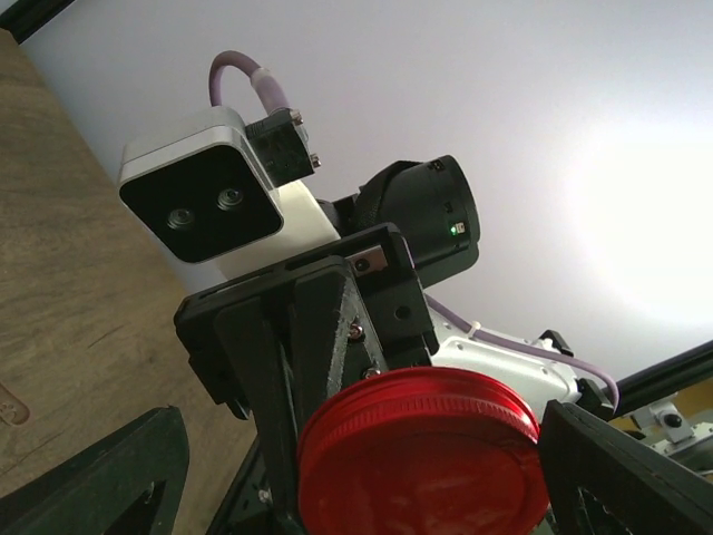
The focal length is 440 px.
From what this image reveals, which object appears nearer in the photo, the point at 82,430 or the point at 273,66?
the point at 82,430

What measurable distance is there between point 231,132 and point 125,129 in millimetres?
708

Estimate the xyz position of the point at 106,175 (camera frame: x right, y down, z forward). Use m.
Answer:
(-0.395, -0.148, 0.670)

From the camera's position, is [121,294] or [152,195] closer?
[152,195]

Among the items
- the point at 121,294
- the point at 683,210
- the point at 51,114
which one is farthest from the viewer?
the point at 683,210

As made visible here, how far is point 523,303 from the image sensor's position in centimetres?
73.4

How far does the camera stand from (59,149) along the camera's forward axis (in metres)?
0.602

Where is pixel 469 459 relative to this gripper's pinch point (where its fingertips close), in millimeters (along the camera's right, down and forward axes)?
(23, 7, 1)

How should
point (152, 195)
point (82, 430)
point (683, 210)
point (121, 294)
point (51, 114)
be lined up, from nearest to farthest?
1. point (152, 195)
2. point (82, 430)
3. point (121, 294)
4. point (51, 114)
5. point (683, 210)

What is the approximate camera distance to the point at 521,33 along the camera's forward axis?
2.095 feet

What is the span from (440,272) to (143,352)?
0.443 metres

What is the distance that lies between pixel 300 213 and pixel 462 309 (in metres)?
0.606

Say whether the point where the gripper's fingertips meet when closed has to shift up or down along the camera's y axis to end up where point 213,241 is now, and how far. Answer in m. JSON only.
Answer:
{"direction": "up", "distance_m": 0.045}

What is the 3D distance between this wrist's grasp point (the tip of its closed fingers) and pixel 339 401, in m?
0.010

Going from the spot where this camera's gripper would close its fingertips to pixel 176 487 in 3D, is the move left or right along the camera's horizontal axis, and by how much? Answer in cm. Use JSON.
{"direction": "left", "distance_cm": 3.9}

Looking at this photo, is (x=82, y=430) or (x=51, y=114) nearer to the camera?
(x=82, y=430)

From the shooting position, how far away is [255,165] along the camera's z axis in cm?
14.1

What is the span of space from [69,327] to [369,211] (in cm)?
40.7

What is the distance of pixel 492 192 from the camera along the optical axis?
69.4 centimetres

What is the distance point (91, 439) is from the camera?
0.430 m

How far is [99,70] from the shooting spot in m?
0.700

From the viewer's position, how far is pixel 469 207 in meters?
0.242

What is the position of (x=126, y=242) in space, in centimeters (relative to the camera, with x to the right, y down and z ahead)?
(-34.2, -4.2, 63.3)

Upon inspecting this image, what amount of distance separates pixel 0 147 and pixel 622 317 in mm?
921

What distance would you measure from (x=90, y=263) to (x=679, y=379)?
915 mm

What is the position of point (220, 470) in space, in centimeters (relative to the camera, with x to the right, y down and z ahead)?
(-18.5, 26.2, 56.9)

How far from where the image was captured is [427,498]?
10.0 centimetres
